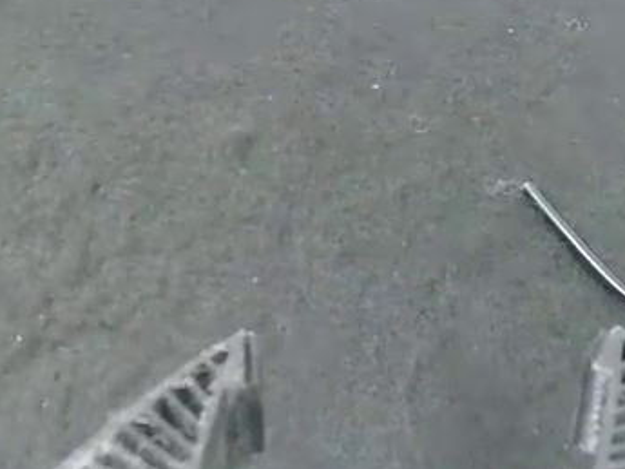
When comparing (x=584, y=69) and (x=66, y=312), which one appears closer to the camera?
(x=66, y=312)

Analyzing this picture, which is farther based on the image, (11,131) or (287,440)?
(11,131)

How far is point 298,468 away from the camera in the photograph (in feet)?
0.608

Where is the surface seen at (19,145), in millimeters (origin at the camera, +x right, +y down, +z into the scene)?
(-82, -25, 234)

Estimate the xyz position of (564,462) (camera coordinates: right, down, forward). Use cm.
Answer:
(5.7, 5.1, 18.4)

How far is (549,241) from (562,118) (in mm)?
41

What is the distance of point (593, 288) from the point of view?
0.206 metres

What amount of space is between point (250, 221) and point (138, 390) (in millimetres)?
53

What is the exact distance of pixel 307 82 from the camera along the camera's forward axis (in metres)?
0.244

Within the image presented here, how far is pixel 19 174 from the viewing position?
22.9 cm

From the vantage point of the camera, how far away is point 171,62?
24.9cm

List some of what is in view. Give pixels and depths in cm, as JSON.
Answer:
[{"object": "table", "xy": [129, 46], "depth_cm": 25.3}]

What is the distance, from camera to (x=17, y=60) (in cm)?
25.1

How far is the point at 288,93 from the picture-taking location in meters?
0.241

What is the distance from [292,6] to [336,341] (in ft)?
0.376

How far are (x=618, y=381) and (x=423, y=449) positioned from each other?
76mm

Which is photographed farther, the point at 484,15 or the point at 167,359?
the point at 484,15

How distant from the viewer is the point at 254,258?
0.214m
